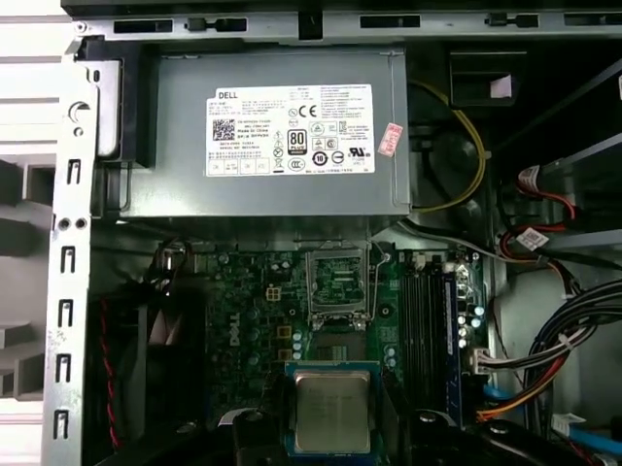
<question>What's the grasp width for the socket near (x=339, y=283) in cm? Leave out the unit.</question>
<answer>4.8</answer>
<question>What's the distance from my viewpoint to the socket near (x=339, y=283) in cm? Leave out the unit.</question>
<answer>31.3</answer>
<question>What's the z-distance of the cpu near (x=330, y=411) from the camera in cm? Leave out the unit.</question>
<answer>14.5</answer>
